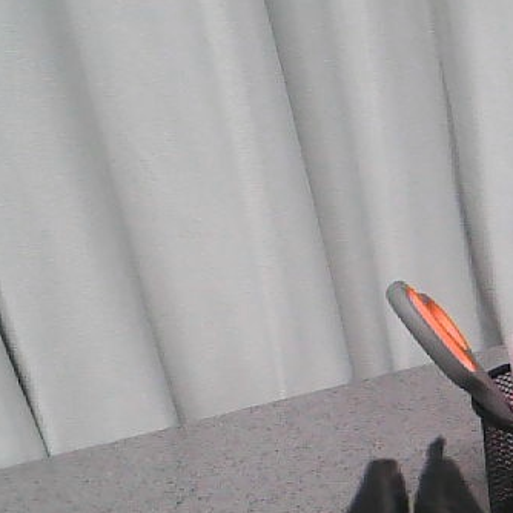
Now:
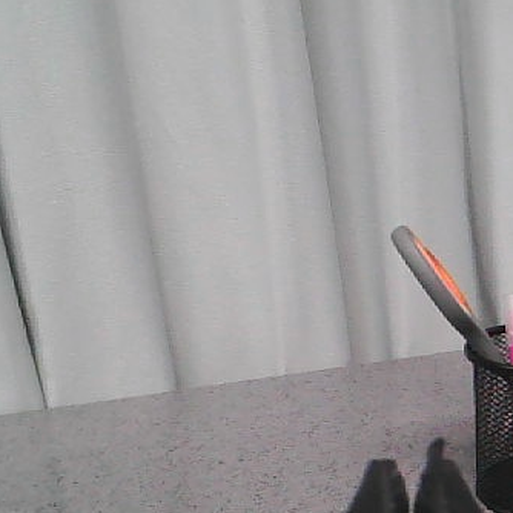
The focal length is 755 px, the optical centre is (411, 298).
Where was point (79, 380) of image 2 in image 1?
[78, 425]
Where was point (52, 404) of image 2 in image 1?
[54, 451]
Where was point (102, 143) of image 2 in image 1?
[75, 186]
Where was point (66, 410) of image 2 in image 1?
[69, 458]
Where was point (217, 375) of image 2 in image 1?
[218, 402]
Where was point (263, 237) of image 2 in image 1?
[252, 263]
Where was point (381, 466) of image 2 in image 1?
on the gripper
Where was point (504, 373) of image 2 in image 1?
out of view
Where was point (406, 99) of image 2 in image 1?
[388, 109]
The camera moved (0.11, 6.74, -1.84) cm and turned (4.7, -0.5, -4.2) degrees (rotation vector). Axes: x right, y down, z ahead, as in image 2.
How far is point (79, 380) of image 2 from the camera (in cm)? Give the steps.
Match in image 1: (78, 425)
Lens distortion: small
Without the rotation = (78, 425) rotated by (-4.7, 0.5, 4.2) degrees = (70, 464)
Disparity in y = 464 − 380 = 84 px
Pixels from centre = 464 − 298 = 166 px
Depth = (focal length × move down − pixels from centre × move ahead) ÷ disparity = (755 × 6.74 − 166 × (-1.84)) ÷ 84 = (5088.7 − (-305.44)) ÷ 84 = 5394.14 ÷ 84 = 64.2 cm
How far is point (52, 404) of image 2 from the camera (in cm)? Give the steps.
Match in image 1: (54, 451)
Lens distortion: small
Without the rotation = (54, 451) rotated by (-4.7, 0.5, 4.2) degrees = (43, 489)
Disparity in y = 489 − 404 = 85 px
Pixels from centre = 489 − 298 = 191 px
Depth = (focal length × move down − pixels from centre × move ahead) ÷ disparity = (755 × 6.74 − 191 × (-1.84)) ÷ 85 = (5088.7 − (-351.44)) ÷ 85 = 5440.14 ÷ 85 = 64.0 cm
